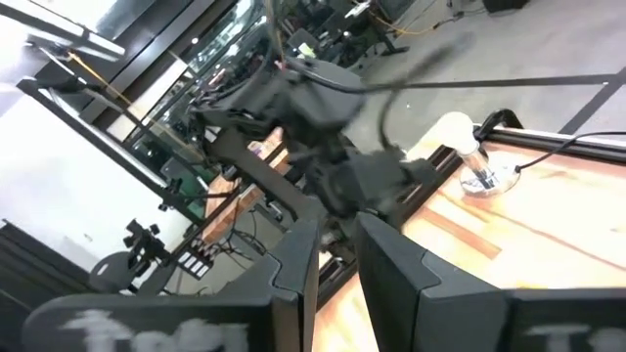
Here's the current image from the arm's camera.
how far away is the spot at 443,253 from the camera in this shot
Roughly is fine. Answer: 0.5 m
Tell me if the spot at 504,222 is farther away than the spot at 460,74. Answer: no
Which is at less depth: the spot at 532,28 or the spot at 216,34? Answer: the spot at 532,28
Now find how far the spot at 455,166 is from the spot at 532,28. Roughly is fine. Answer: 2.6 m
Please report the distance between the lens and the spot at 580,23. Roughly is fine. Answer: 2.1 m
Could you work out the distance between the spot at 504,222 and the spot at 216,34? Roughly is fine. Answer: 4.6 m
